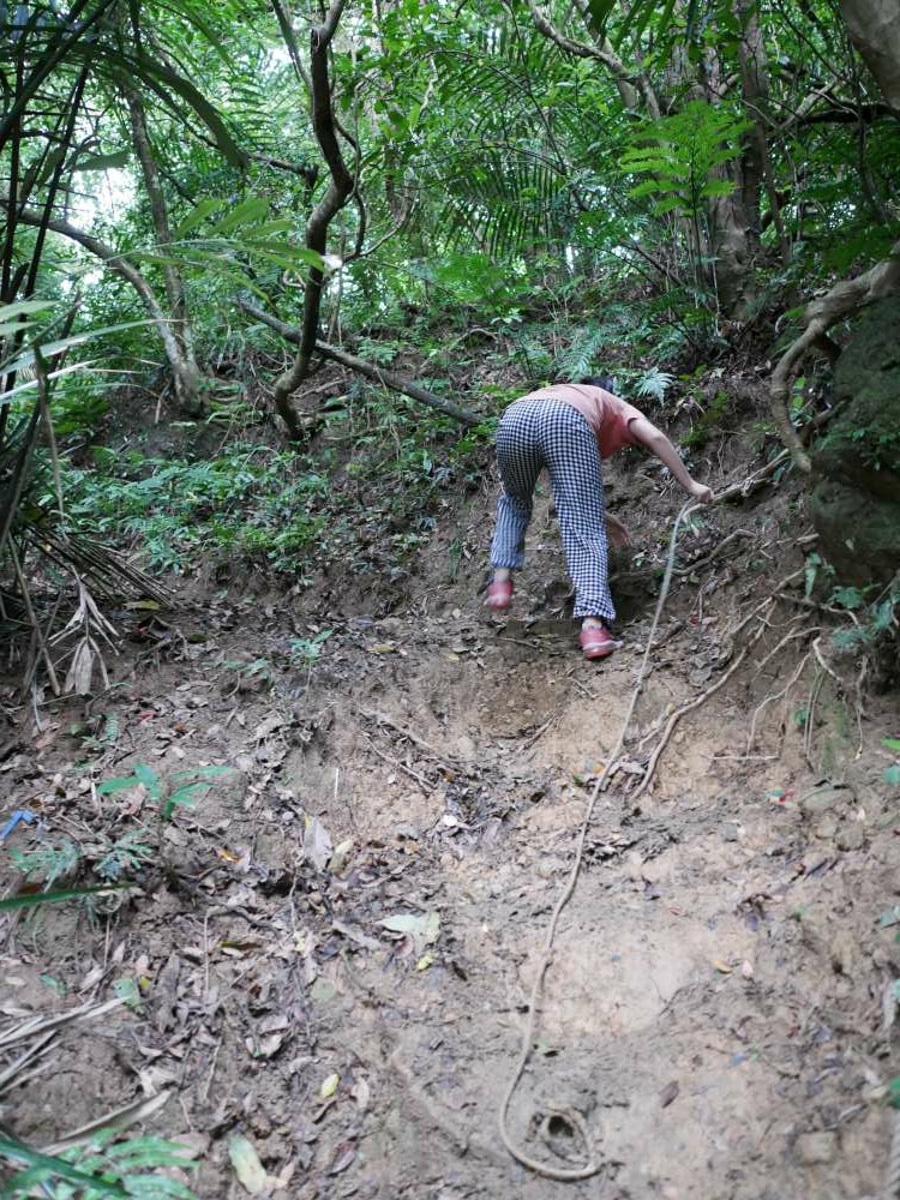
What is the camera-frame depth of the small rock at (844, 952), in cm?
224.6
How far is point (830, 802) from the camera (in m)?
2.78
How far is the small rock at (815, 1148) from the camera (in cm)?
181.4
